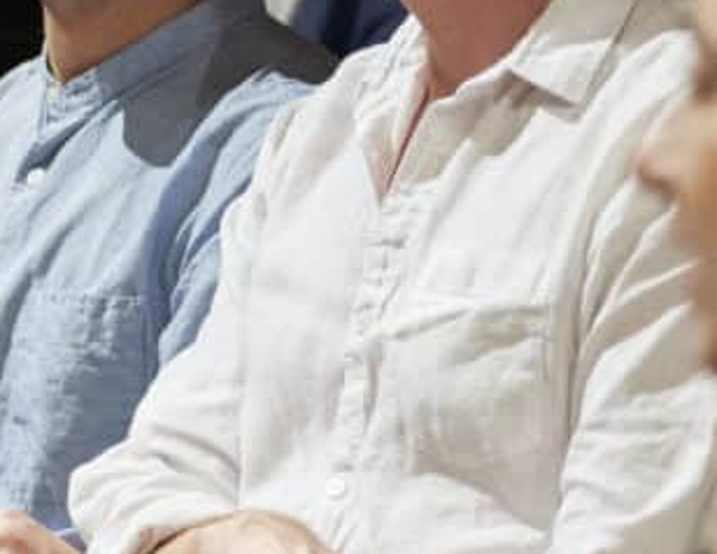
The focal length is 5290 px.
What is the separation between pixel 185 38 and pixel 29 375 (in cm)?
35

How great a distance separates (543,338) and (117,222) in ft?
2.93

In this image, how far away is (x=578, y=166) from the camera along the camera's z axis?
347 centimetres

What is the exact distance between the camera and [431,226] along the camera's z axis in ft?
11.7

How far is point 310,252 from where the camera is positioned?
12.2 feet

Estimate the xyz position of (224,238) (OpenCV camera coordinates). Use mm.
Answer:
(-100, -29, 3940)

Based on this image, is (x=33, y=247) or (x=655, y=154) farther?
(x=33, y=247)

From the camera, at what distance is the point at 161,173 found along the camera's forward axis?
424 centimetres

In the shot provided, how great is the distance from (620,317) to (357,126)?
50cm

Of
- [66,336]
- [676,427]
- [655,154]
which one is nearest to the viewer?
[655,154]

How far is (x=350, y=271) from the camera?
3.67m

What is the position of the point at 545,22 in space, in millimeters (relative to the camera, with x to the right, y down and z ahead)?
(127, -173, 3585)

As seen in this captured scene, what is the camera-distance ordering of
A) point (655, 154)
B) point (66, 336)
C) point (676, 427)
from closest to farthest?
point (655, 154) < point (676, 427) < point (66, 336)

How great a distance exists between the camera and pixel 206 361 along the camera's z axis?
3833mm

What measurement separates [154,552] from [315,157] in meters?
0.37

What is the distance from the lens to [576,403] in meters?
3.40

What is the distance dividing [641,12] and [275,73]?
0.77m

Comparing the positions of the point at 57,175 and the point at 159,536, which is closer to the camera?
the point at 159,536

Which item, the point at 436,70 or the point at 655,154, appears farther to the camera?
the point at 436,70

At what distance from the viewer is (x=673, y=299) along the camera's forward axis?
3314 mm

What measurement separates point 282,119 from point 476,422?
2.14 ft

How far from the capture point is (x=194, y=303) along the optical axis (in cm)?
406

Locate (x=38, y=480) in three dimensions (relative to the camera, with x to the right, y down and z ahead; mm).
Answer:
(-250, 159, 4137)
